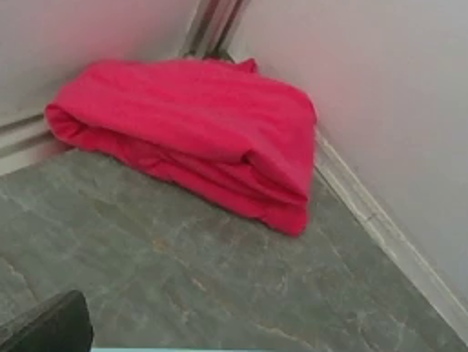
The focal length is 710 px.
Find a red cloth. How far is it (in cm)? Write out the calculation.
Position in the image: (197, 128)
Endpoints: (83, 71), (312, 165)
Size in pixels = √((312 - 83)² + (165 - 71)²) = 248 px
Real size ≈ 20.4 cm
Distance from the camera = focal length × real size / size in pixels = 710 × 20.4 / 248 = 58.4 cm
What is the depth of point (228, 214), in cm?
56.9
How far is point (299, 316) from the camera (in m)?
0.542
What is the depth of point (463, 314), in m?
0.602
